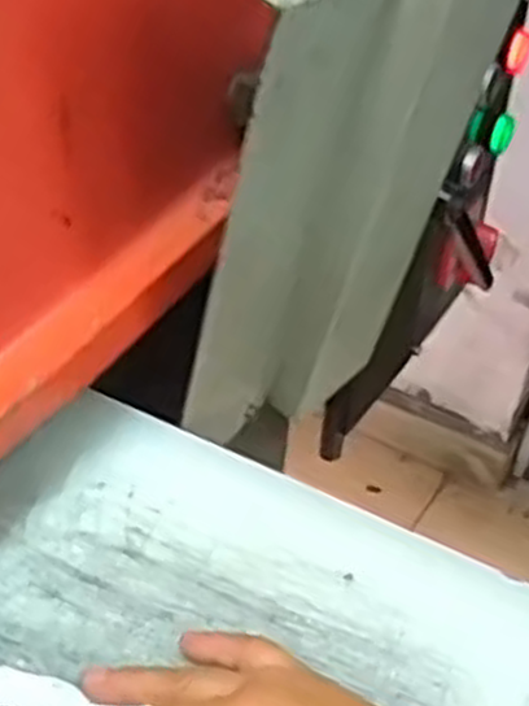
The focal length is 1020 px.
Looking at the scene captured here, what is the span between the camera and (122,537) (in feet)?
1.593

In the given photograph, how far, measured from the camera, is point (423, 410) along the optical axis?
1.977 metres

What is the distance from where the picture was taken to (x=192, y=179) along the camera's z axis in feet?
1.902

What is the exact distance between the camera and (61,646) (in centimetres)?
43.4

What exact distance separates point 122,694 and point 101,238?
0.218 metres

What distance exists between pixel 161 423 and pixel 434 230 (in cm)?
24.4

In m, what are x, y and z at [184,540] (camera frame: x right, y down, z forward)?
(-0.038, 0.091, 0.485)

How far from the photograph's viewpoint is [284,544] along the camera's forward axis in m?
0.482

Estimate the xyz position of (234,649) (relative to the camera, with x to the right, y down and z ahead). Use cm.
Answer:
(-1.3, 12.5, 41.9)

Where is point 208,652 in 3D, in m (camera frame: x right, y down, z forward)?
(-0.024, 0.128, 0.424)

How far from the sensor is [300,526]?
494 mm

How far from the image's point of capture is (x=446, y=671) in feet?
1.420

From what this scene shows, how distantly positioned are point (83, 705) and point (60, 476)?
0.450 ft

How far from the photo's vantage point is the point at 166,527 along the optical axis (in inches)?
19.32

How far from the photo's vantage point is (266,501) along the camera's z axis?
1.653 feet
